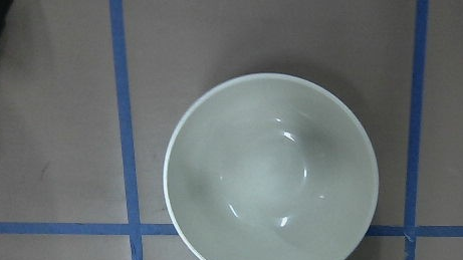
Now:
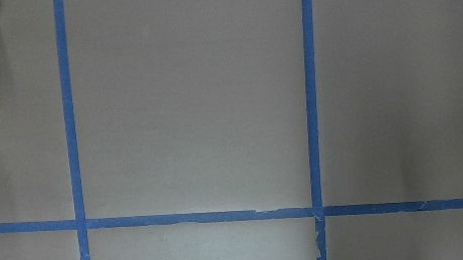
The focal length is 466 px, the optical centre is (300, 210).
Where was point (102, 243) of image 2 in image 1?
[159, 252]
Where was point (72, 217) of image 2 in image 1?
[124, 220]
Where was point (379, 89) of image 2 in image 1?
out of view
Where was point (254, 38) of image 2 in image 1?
[359, 21]
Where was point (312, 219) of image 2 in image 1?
[402, 239]
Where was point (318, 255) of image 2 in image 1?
out of view
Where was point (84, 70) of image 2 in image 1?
[145, 44]
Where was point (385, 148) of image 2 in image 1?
out of view
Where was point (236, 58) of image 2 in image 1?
[335, 44]
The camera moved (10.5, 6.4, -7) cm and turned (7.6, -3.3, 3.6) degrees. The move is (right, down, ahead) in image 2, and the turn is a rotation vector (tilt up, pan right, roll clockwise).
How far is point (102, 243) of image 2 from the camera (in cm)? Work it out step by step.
In image 1: (159, 252)
Lens distortion: small
Without the rotation = (159, 252) rotated by (-7.6, 3.3, -3.6) degrees = (190, 322)
Disparity in x = 190 - 102 = 88 px
Pixels from centre = 190 - 300 = -110 px
Depth = (focal length * move right - pixels from centre * move ahead) / disparity = (466 * 10.5 - (-110) * (-7)) / 88 = (4893 - 770) / 88 = 4123 / 88 = 46.9 cm
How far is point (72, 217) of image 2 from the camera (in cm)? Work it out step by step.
In image 1: (124, 220)
Lens distortion: small
Without the rotation = (124, 220) rotated by (-7.6, 3.3, -3.6) degrees = (155, 292)
Disparity in x = 155 - 72 = 83 px
Pixels from centre = 155 - 300 = -145 px
Depth = (focal length * move right - pixels from centre * move ahead) / disparity = (466 * 10.5 - (-145) * (-7)) / 83 = (4893 - 1015) / 83 = 3878 / 83 = 46.7 cm
